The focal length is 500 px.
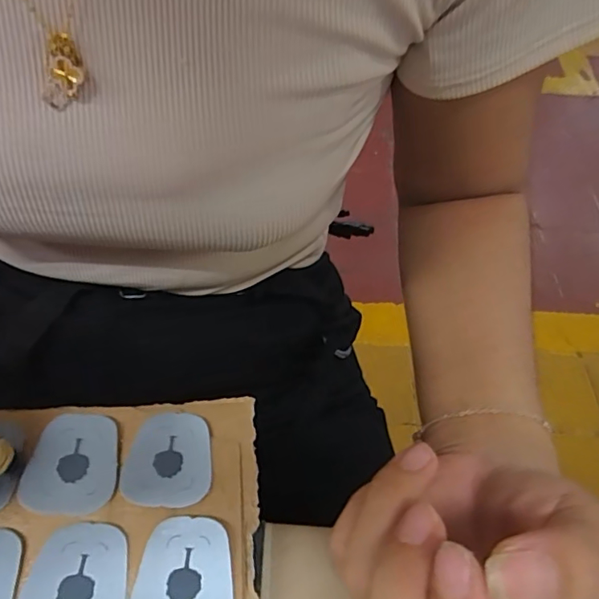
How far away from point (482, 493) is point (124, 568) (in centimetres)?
13.3

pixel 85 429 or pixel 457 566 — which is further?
pixel 85 429

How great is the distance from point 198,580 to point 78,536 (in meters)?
0.047

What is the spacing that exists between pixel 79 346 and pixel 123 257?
86 millimetres

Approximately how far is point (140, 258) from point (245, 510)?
0.501 feet

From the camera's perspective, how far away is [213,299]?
34.4cm

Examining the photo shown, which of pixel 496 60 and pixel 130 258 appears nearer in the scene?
pixel 496 60

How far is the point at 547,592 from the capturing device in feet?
0.401

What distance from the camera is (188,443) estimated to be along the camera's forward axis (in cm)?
20.8

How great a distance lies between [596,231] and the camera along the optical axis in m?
1.461

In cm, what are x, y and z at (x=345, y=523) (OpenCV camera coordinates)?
(1.5, 7.5, 16.8)

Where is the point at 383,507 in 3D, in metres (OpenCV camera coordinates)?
(0.026, 0.065, 0.158)

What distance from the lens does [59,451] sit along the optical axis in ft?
0.658

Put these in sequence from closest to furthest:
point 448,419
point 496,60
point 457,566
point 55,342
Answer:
1. point 457,566
2. point 496,60
3. point 448,419
4. point 55,342

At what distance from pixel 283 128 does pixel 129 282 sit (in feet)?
0.513

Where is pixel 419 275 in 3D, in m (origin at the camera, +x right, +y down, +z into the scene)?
(0.073, -0.014, 0.307)

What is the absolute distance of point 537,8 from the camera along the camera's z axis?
0.196m

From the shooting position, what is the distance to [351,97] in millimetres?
207

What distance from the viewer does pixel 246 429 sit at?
0.217 meters

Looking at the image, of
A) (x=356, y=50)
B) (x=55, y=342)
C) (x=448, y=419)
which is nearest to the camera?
(x=356, y=50)

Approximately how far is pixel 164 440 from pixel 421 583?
0.388 feet

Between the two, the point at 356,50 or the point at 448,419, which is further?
the point at 448,419

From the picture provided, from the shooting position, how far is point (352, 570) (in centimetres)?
15.6
